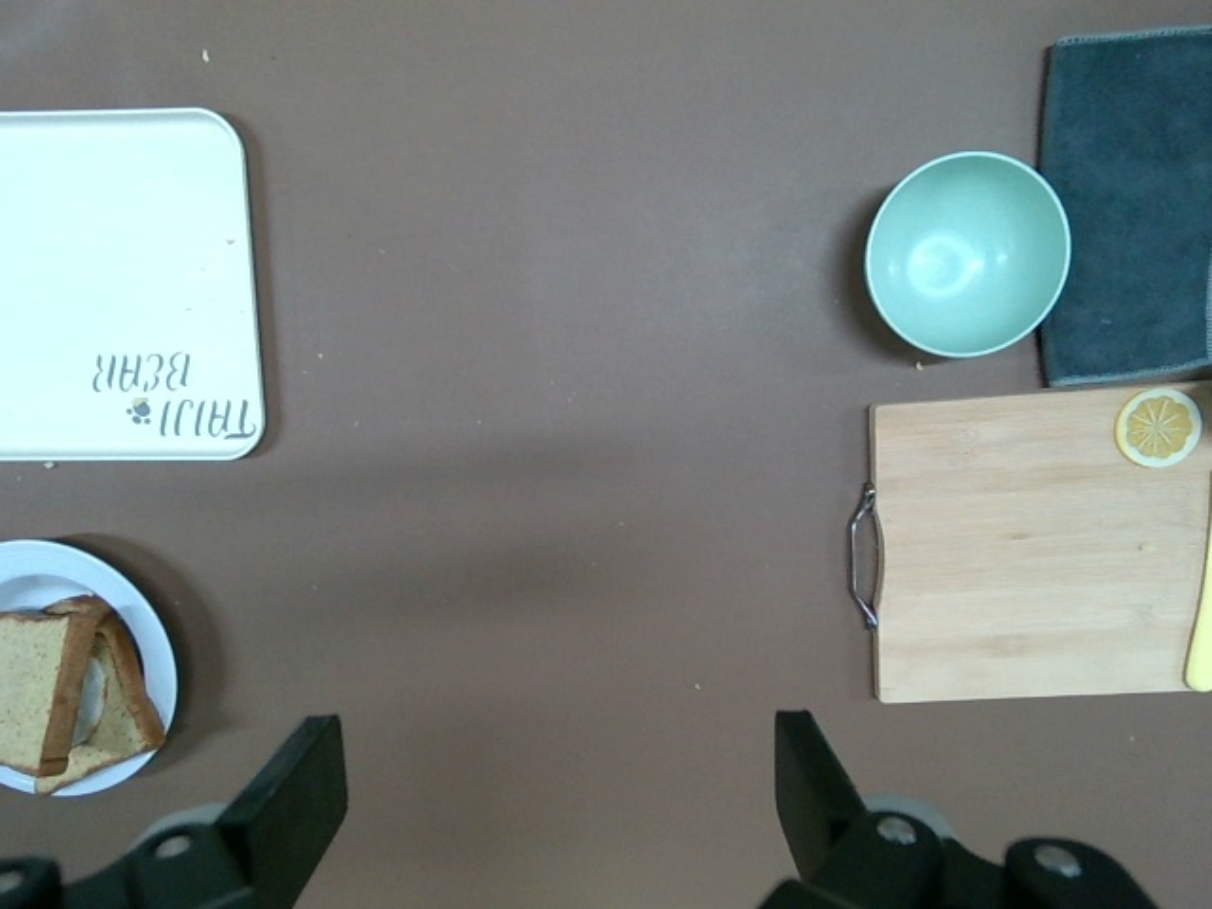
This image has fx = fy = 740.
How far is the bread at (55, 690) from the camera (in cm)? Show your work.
Real size ≈ 11.7 cm
Edges: (55, 612), (55, 773)
Apparent size = 773 − 612 = 161 px
Depth = focal length × real size ÷ apparent size = 740 × 11.7 ÷ 161 = 53.8 cm
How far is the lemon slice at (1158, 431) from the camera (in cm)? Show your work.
Real size ≈ 5.7 cm
Edges: (1158, 389), (1158, 466)
Apparent size = 466 − 389 = 77 px
Depth = focal length × real size ÷ apparent size = 740 × 5.7 ÷ 77 = 54.8 cm
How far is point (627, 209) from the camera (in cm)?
54.3
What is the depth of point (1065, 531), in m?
0.546
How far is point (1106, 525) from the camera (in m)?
0.544
